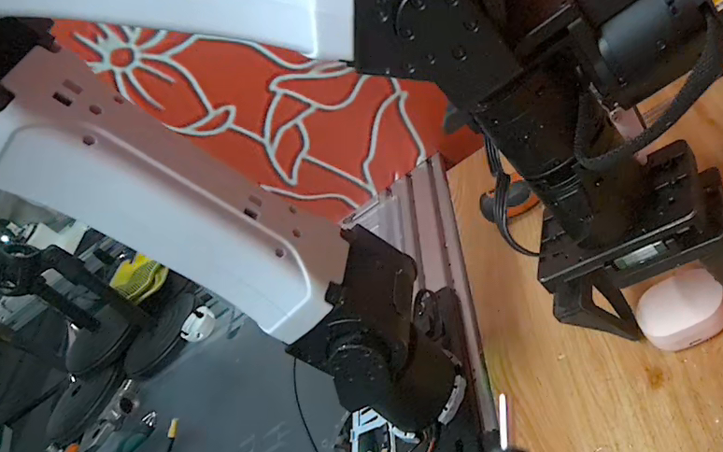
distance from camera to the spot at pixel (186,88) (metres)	0.705
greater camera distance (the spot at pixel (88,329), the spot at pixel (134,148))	spot at pixel (88,329)
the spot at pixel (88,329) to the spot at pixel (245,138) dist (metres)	0.386
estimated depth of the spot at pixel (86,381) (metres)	0.918
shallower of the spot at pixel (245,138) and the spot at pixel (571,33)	spot at pixel (571,33)
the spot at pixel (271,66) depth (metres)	0.689
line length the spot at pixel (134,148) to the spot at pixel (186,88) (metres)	0.372
